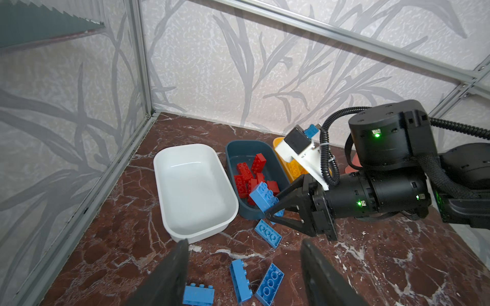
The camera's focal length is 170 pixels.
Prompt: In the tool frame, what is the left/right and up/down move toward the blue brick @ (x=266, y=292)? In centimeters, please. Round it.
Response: Right: 5 centimeters, down: 30 centimeters.

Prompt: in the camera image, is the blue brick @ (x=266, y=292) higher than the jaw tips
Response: No.

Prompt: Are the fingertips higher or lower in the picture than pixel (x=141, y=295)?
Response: Higher.

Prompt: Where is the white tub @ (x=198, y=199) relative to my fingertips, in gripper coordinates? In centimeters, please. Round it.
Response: Left: 12 centimeters, down: 22 centimeters, forward: 29 centimeters.

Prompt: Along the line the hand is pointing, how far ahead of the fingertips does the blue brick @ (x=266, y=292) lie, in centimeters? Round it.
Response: 12 centimeters.

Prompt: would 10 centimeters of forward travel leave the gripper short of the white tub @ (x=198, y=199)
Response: Yes.

